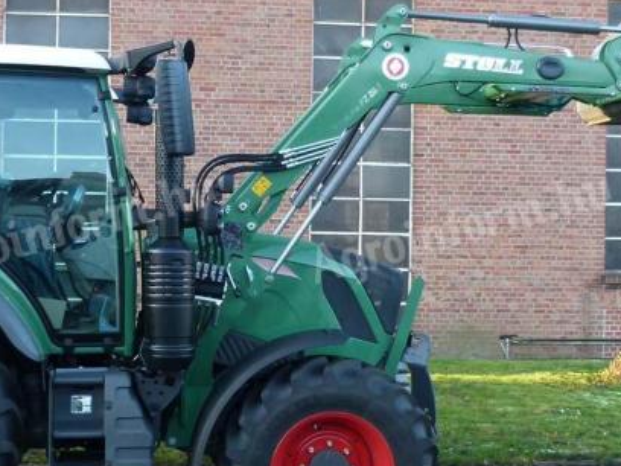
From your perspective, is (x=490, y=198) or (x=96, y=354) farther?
(x=490, y=198)

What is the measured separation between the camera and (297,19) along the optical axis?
527 inches

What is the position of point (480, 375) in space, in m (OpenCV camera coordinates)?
(1.74, 1.46, 12.09)

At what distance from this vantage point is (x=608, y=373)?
11595 millimetres

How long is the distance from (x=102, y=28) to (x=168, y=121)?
8.26 m

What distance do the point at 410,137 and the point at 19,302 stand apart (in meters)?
8.59

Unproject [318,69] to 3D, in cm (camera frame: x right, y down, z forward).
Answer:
(10, -190, 1356)

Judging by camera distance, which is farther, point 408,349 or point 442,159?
point 442,159

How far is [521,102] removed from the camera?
21.6 ft

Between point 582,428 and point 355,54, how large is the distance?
431 centimetres

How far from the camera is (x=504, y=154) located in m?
13.8

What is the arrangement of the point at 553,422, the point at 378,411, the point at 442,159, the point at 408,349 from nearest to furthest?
the point at 378,411
the point at 408,349
the point at 553,422
the point at 442,159

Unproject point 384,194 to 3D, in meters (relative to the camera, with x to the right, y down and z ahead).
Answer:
(0.87, -0.46, 13.80)

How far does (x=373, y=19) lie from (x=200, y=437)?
887 cm

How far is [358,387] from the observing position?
5731 mm

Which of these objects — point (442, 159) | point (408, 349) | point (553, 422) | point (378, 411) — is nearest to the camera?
point (378, 411)

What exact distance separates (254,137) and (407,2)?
7.96 ft

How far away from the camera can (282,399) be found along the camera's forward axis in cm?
567

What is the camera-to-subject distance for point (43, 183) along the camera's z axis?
5882 mm

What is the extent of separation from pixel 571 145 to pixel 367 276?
776cm

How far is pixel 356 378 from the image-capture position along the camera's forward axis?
5761mm

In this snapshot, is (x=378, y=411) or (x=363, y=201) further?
(x=363, y=201)

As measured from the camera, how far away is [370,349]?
6.23m
